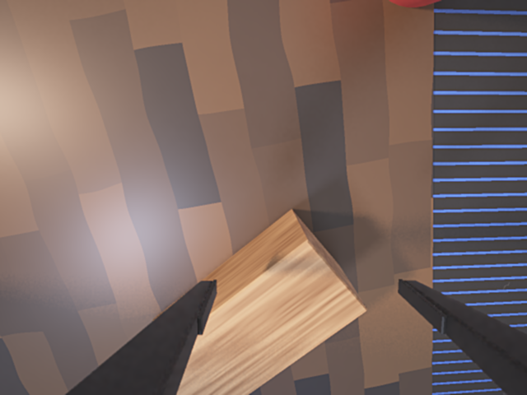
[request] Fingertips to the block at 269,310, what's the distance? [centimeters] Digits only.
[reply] 3.7
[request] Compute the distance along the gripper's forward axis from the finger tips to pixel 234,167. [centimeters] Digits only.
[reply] 5.9
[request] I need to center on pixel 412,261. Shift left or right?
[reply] right
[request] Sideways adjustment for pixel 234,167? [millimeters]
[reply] 34 left
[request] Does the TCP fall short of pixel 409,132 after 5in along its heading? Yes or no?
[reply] no
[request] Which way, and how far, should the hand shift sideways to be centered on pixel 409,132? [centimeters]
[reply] 6.8 right
